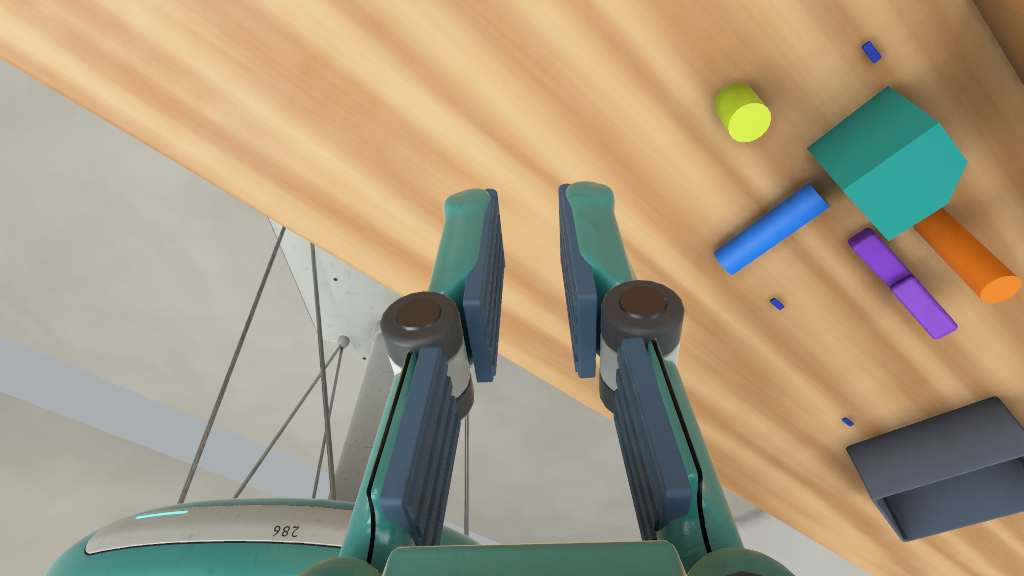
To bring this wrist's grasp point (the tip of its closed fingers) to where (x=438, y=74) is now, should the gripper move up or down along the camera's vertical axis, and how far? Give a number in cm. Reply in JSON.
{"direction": "up", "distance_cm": 12.4}

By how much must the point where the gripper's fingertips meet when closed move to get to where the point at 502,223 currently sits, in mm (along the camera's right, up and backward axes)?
(-12, 41, -275)

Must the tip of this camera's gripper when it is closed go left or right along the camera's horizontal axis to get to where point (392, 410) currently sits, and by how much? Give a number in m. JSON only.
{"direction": "left", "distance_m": 0.024}

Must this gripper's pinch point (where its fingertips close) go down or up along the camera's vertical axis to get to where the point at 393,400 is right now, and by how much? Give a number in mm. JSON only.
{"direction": "down", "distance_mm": 25}

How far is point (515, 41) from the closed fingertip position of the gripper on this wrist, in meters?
0.238

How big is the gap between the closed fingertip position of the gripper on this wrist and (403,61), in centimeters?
25.0

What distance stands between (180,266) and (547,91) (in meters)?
1.351

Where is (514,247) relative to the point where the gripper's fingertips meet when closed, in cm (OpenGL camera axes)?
(-0.3, 2.4, -28.9)

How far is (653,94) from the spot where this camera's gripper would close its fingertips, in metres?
0.255

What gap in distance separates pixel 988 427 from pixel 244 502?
0.697 meters

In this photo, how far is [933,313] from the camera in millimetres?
411

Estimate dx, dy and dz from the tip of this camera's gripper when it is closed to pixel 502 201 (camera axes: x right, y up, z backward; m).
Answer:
(-0.011, 0.055, -0.263)

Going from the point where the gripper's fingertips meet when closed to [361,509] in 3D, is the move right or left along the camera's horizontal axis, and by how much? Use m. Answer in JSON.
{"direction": "left", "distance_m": 0.027}

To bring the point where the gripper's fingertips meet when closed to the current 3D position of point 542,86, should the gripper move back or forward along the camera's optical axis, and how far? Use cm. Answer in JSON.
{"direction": "forward", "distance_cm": 21.0}

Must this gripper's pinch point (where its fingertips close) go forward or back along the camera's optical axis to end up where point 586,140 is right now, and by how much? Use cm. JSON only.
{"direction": "forward", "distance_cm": 23.2}

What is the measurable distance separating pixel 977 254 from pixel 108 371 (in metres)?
2.004

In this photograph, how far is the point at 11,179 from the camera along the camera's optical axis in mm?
1243

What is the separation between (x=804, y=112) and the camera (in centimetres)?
35.3

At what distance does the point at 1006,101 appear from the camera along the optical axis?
1.136 ft

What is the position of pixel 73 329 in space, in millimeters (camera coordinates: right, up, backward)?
(-1218, -115, -1545)
